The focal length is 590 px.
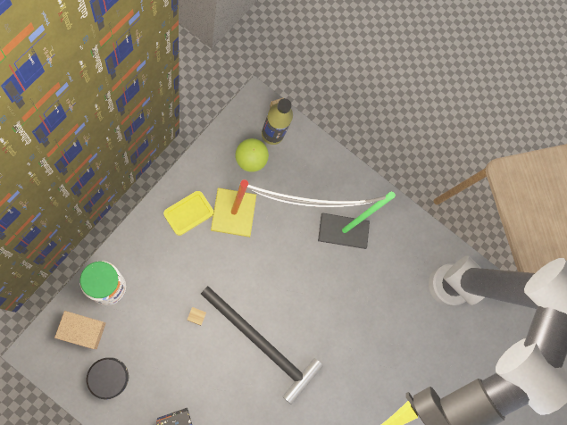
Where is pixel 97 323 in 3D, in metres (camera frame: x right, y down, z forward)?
(-0.391, 0.234, 1.240)

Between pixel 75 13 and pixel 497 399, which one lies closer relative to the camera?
pixel 497 399

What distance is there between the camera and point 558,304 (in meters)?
0.856

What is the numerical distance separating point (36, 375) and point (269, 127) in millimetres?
741

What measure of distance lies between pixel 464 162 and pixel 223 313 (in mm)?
1545

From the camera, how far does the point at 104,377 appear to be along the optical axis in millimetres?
1234

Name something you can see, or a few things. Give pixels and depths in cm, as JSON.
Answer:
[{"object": "box", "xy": [80, 329], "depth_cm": 123.2}, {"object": "can", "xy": [107, 378], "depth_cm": 123.5}, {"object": "block", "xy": [196, 316], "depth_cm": 130.6}, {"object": "hammer", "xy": [266, 347], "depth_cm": 131.3}]

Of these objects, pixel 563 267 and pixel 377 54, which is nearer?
pixel 563 267

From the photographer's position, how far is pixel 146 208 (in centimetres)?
136.5

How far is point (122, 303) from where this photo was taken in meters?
1.308

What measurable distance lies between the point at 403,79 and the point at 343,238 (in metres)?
1.353

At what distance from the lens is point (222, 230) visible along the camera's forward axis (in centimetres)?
136.7

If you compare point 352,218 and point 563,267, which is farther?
point 352,218

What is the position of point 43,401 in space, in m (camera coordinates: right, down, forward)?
(-0.830, 0.652, 2.030)

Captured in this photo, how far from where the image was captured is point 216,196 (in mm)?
1385

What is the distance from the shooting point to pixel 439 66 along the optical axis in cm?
259.3

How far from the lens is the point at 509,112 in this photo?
259.8cm

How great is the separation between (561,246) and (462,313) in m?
0.740
